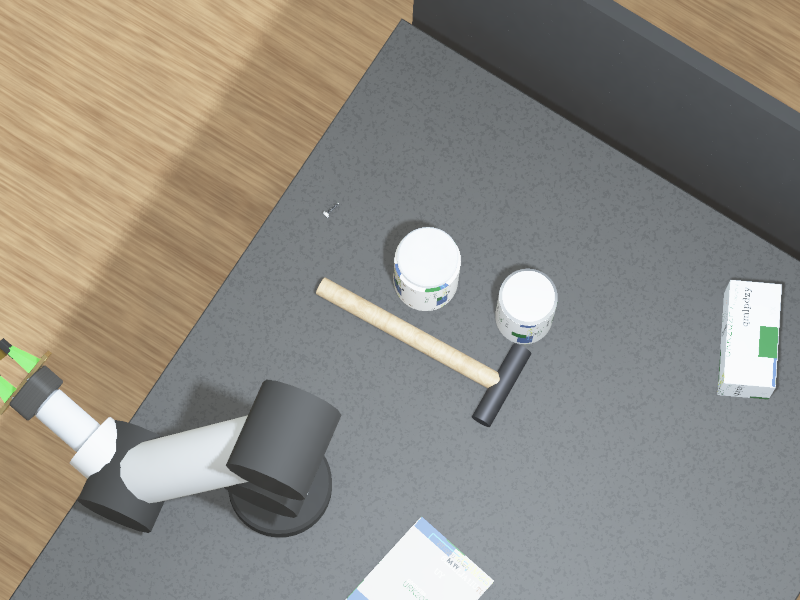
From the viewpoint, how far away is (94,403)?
4.797 meters

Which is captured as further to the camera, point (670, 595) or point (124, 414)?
point (124, 414)

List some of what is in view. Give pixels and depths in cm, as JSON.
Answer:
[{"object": "hammer", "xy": [437, 349], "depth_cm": 399.6}, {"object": "jar", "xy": [426, 269], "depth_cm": 392.1}]

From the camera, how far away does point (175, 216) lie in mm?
4872

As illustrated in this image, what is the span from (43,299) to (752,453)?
4.341 ft

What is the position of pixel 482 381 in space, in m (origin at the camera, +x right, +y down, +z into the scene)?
(0.105, 0.104, 3.992)

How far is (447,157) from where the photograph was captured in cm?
408.6

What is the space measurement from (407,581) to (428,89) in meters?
0.655

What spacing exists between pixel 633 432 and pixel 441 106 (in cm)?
50.0

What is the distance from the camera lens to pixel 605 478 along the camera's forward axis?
3984 mm

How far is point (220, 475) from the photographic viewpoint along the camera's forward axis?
372.4 cm

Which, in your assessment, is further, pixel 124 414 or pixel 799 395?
pixel 124 414

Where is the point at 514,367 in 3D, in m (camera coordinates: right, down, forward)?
(0.146, 0.086, 3.992)

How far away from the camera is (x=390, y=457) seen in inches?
156.96

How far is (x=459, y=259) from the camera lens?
394.4 centimetres

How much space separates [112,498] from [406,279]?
45.8cm

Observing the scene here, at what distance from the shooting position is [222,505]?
3.968 metres
